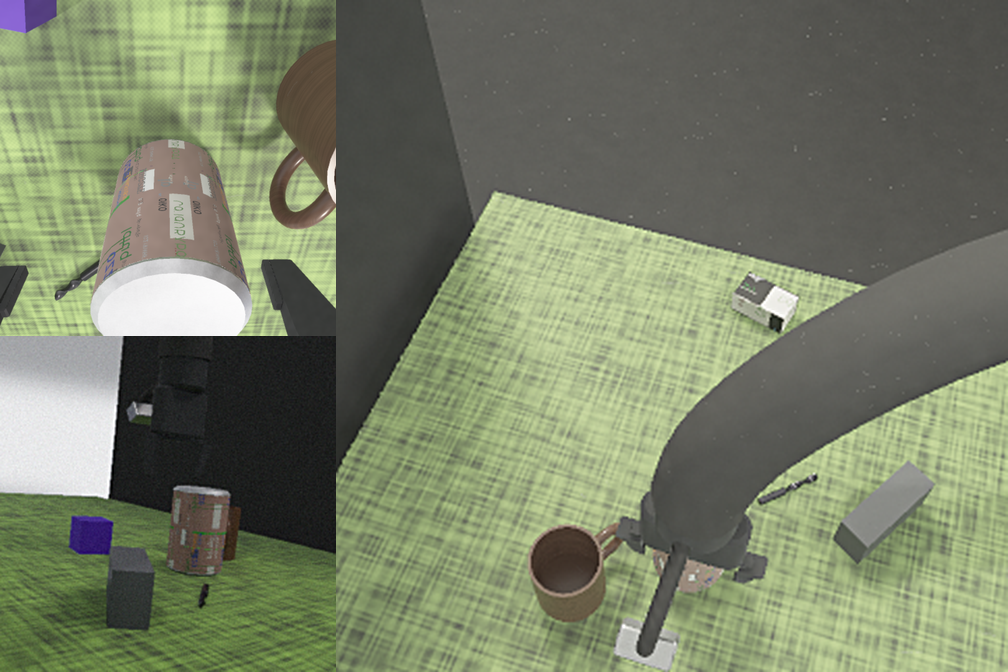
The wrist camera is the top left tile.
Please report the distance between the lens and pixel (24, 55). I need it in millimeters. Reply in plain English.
Pixel (24, 55) is at a depth of 191 mm.

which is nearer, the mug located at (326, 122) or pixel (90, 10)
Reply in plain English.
Between pixel (90, 10) and the mug located at (326, 122), the nearer to the camera turns out to be the mug located at (326, 122).

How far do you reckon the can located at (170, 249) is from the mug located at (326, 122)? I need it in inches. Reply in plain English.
Straight-line distance, the can located at (170, 249) to the mug located at (326, 122): 3.5 in.

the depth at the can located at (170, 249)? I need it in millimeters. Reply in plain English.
From the viewpoint of this photo, the can located at (170, 249) is 134 mm away.

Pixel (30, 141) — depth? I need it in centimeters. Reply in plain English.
From the viewpoint of this photo, pixel (30, 141) is 22.1 cm away.

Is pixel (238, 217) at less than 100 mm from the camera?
no

